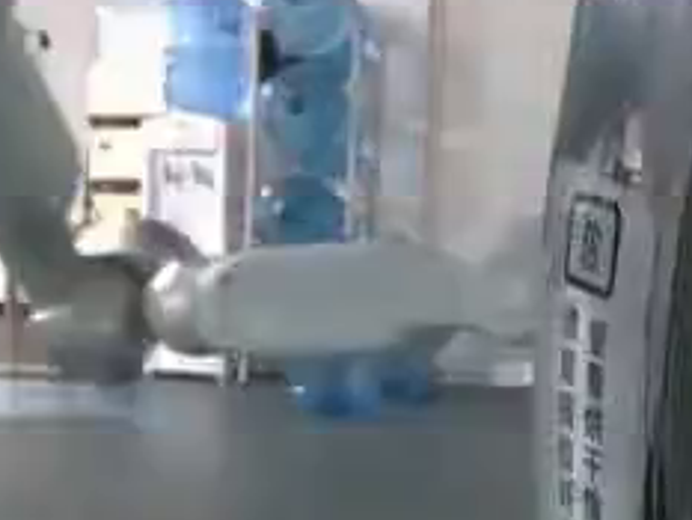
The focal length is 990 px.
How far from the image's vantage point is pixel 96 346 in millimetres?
715

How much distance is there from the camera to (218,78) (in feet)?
5.92

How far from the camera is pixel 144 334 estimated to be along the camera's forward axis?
716mm

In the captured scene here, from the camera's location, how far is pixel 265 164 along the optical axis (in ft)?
5.88

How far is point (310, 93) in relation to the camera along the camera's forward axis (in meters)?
1.78

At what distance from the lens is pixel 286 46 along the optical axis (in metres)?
1.79

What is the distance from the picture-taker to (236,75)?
5.909 ft

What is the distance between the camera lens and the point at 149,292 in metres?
0.71
